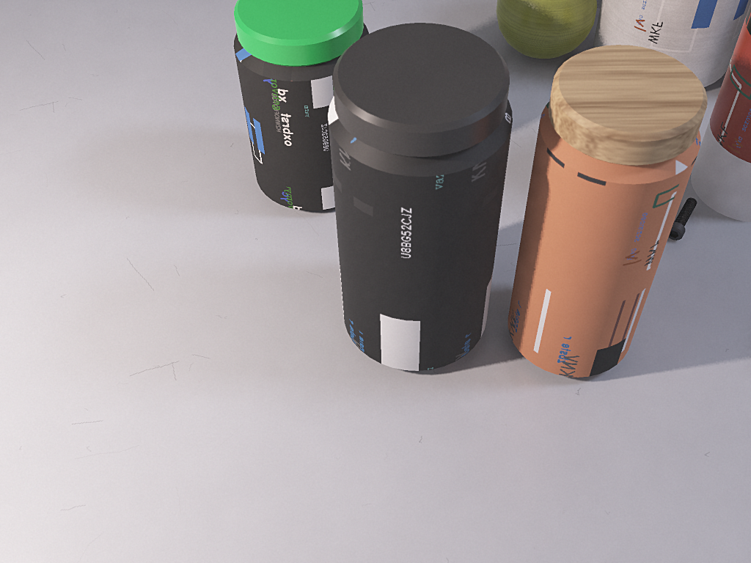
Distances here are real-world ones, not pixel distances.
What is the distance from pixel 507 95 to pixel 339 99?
0.062 m

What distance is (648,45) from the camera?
0.520m

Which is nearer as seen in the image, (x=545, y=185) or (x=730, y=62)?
(x=545, y=185)

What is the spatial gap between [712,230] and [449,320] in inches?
7.11

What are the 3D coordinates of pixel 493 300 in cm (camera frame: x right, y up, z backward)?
(6.1, -1.0, -44.3)

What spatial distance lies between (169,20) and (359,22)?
0.248 metres

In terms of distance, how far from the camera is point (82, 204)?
0.494 m

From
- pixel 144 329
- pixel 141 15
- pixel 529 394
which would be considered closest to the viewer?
pixel 529 394

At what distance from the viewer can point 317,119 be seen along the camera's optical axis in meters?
0.430

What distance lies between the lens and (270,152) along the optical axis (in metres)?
0.454

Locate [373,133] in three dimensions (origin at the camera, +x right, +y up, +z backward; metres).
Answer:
(-0.001, 0.053, -0.308)

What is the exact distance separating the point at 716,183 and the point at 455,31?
8.25 inches

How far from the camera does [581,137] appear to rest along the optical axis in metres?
0.306

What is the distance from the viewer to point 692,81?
31.4 centimetres

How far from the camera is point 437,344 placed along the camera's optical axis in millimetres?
395

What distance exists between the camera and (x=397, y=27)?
33.8 cm

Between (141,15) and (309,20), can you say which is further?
(141,15)
